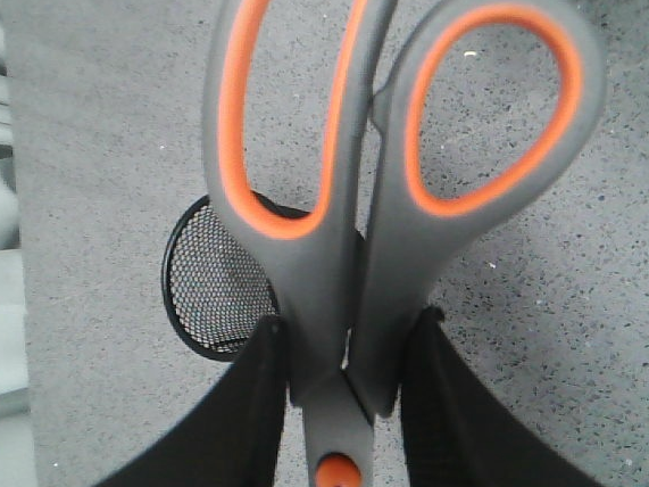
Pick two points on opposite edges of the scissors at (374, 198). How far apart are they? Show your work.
Real size: about 9.7 cm
Edges: (307, 458), (420, 23)
Size in pixels = sqrt((420 - 307)^2 + (458 - 23)^2) = 449 px
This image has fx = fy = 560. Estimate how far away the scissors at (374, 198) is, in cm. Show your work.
Distance = focal length * real size / size in pixels = 560 * 9.7 / 449 = 12.1 cm
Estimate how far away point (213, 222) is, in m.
0.305
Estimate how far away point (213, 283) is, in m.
0.311
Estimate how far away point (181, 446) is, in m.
0.070
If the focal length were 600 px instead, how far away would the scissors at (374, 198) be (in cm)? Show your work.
Distance = focal length * real size / size in pixels = 600 * 9.7 / 449 = 13.0 cm
